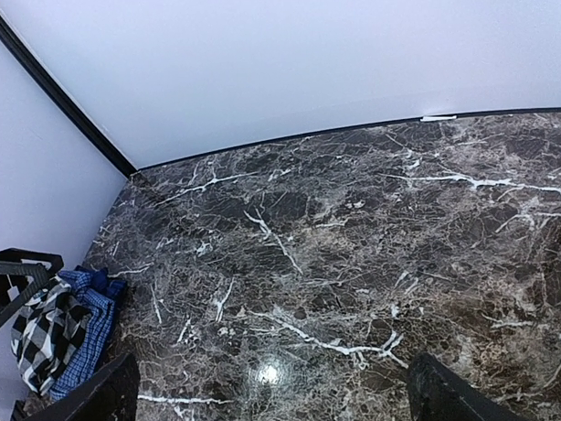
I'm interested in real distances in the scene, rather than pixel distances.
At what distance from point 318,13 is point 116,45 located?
0.406 m

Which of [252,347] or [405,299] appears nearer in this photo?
[405,299]

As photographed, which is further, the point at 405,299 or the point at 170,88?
the point at 170,88

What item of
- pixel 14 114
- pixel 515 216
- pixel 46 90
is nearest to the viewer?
pixel 515 216

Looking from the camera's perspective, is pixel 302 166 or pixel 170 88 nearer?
pixel 302 166

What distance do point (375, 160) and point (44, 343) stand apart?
25.16 inches

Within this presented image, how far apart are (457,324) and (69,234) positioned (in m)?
0.836

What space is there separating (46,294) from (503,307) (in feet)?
2.320

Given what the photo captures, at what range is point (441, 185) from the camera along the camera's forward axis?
1.288ft

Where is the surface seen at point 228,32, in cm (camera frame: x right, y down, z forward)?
(-8.5, -29.9, 46.4)

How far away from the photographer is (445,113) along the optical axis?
19.17 inches

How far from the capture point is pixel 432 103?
0.481 metres

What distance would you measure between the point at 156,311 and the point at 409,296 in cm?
38.3

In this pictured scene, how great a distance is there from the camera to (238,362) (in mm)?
359

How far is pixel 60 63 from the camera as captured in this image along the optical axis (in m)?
0.570

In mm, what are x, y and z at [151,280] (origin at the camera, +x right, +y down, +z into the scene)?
(-231, 125, 518)

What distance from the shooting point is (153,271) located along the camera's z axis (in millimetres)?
530

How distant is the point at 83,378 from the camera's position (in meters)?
0.394

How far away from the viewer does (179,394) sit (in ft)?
1.172

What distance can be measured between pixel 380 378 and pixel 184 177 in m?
0.568

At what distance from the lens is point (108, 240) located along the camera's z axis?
66.7 cm

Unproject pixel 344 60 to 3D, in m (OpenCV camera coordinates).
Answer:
(0.106, -0.243, 0.465)

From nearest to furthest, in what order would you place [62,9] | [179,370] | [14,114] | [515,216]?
[515,216], [179,370], [62,9], [14,114]
